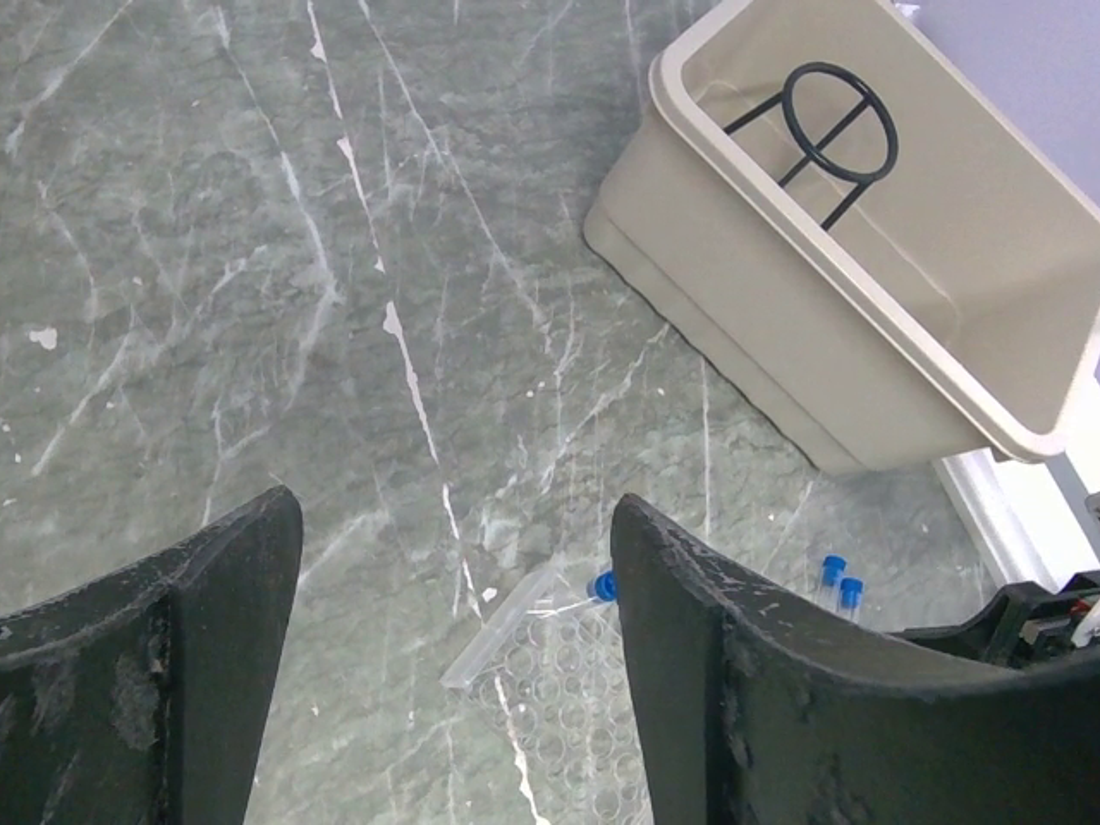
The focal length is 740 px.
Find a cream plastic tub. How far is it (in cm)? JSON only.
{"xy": [903, 327], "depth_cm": 36.3}
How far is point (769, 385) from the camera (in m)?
0.472
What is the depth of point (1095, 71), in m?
0.648
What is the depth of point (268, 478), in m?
0.379
